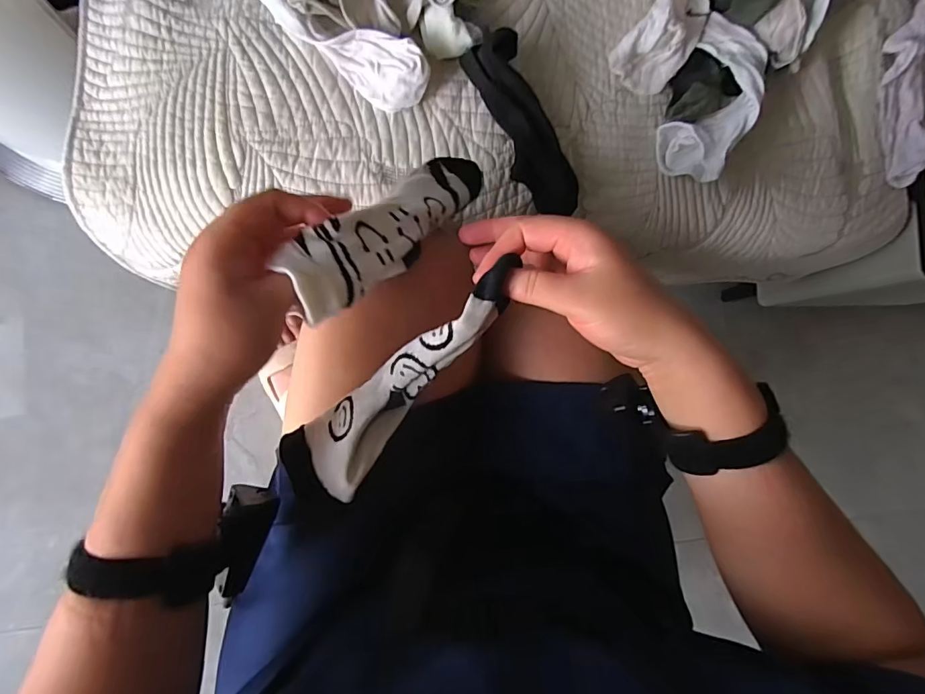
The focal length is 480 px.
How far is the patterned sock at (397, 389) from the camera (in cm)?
32.6
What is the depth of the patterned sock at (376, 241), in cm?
34.6
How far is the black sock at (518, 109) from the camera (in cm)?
42.9
